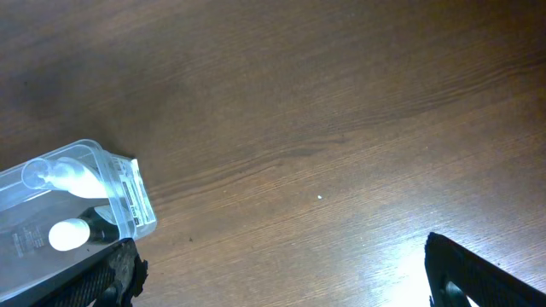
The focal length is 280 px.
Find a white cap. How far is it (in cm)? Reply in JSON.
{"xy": [71, 231], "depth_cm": 28.5}
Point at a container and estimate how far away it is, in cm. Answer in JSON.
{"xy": [38, 205], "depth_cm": 40.3}
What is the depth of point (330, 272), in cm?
37.3
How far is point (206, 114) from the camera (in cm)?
40.6
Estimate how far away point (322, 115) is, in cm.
39.7
